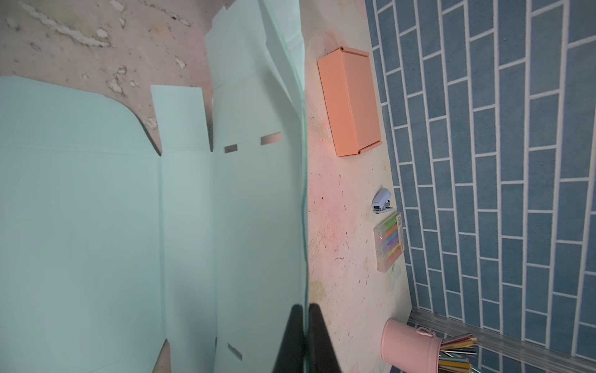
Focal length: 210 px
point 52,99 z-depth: 13.4cm
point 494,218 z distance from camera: 49.4cm
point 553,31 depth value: 35.1cm
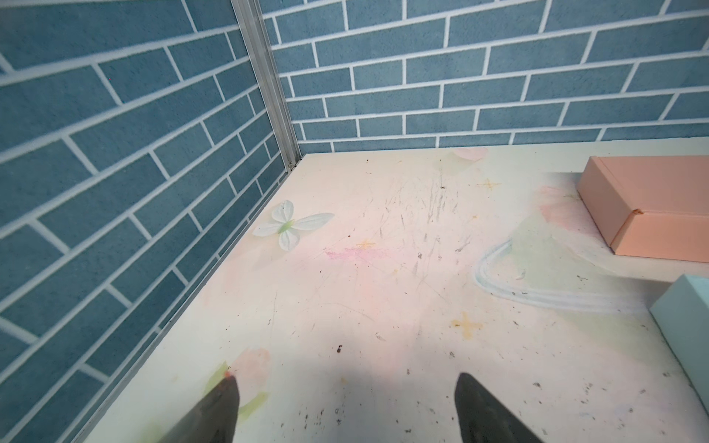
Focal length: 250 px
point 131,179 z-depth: 28.2cm
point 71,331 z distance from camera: 24.0cm
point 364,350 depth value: 21.6cm
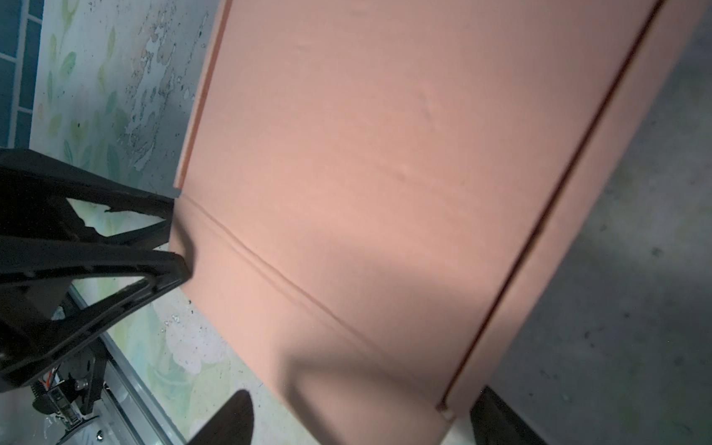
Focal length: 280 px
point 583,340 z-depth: 9.1cm
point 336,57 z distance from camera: 9.2cm
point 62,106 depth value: 35.4cm
